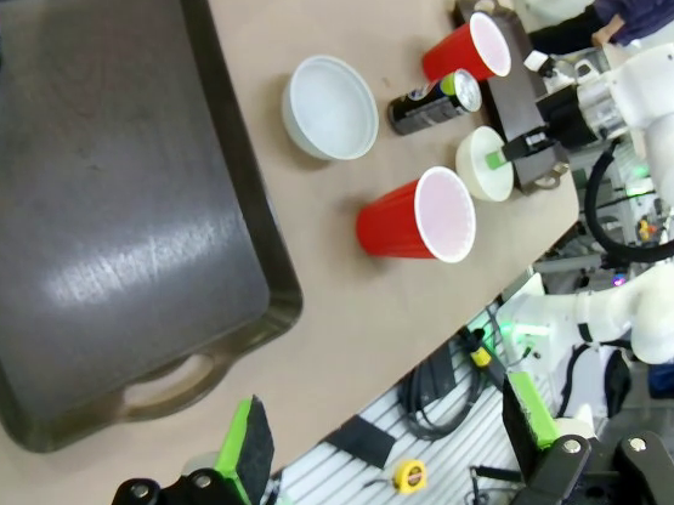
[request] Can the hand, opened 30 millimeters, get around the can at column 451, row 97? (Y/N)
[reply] N
